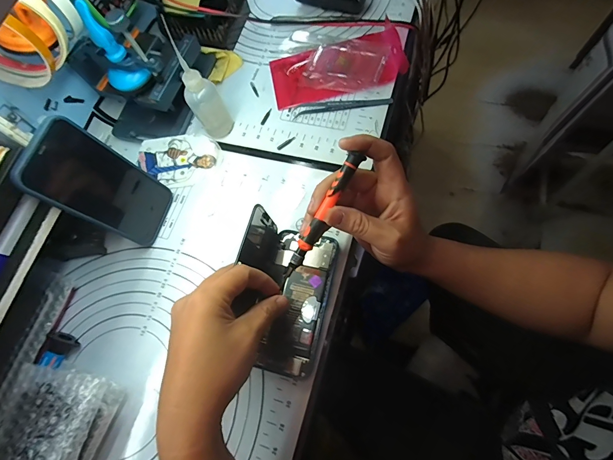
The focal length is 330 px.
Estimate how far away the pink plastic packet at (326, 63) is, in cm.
44.2
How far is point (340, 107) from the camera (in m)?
0.425
